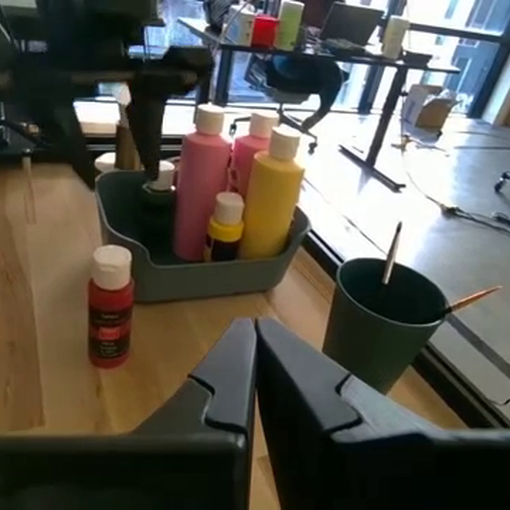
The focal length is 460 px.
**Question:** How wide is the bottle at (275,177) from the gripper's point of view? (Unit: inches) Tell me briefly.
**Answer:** Something like 1.8 inches.

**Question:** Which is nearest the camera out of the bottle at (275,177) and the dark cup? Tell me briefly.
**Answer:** The dark cup is closest.

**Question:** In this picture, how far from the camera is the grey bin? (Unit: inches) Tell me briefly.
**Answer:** The depth is 16.8 inches.

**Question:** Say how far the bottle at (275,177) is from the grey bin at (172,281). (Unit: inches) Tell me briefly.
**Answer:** About 5.3 inches apart.

